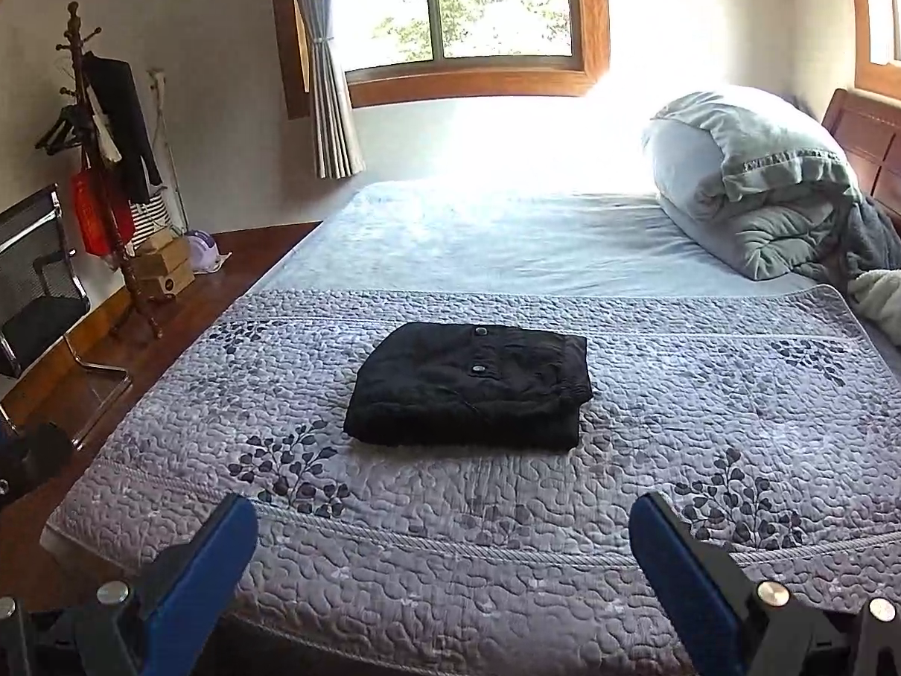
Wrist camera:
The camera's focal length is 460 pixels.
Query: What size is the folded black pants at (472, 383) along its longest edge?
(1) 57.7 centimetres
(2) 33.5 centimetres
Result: 2
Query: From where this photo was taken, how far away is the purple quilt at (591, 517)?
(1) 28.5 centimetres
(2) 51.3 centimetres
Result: 2
